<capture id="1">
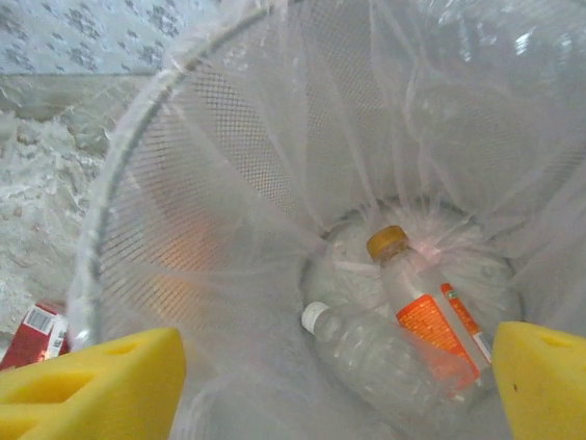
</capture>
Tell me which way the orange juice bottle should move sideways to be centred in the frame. Left
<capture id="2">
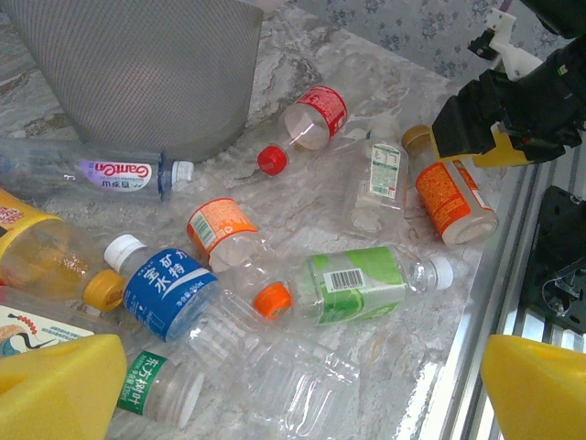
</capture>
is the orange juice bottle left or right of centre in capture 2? Left
